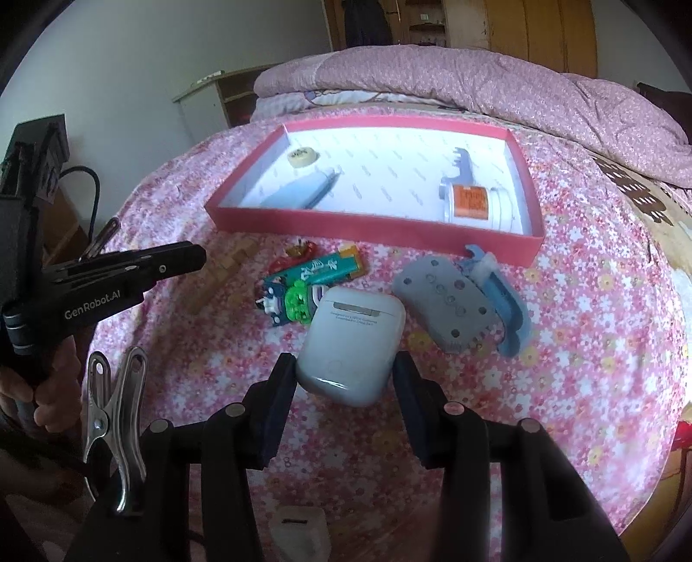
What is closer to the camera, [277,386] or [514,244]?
[277,386]

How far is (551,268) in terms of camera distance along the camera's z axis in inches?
6.03

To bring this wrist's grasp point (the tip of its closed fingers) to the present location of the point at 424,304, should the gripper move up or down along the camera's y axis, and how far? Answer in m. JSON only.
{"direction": "up", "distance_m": 0.028}

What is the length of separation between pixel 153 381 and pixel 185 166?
0.428m

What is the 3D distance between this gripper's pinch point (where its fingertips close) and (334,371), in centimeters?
2.2

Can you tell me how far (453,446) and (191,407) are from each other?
0.549 feet

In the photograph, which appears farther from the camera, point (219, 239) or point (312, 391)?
point (219, 239)

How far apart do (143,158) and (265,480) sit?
167.2 centimetres

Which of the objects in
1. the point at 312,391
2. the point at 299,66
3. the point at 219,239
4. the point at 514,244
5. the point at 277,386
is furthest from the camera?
the point at 299,66

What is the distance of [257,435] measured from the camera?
6.8cm

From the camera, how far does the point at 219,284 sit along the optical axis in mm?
203

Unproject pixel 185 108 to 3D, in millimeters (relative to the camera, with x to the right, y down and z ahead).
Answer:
(-971, -1094, 1095)

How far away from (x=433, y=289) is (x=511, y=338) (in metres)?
0.057

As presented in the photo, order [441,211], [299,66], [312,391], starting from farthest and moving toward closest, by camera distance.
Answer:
[299,66]
[441,211]
[312,391]

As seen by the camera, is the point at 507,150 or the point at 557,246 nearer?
the point at 557,246

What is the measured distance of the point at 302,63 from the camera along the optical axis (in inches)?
25.94

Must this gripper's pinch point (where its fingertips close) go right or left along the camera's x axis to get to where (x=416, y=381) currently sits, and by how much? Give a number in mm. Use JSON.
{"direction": "right", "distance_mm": 25}

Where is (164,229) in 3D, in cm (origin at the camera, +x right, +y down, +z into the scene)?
(-23.1, -7.6, 27.2)

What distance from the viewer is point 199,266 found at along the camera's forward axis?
15.2 cm

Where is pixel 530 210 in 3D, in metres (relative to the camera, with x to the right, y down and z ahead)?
(0.140, -0.061, 0.162)

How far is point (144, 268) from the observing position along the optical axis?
0.108m

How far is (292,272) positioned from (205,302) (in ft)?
0.270

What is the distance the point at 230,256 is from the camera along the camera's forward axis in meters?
0.218

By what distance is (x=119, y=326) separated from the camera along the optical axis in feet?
0.672

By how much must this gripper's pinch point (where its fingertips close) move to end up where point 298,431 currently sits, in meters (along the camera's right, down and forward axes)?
(-0.029, 0.044, 0.005)

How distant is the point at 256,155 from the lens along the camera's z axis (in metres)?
0.269

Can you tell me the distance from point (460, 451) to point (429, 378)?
0.267 feet
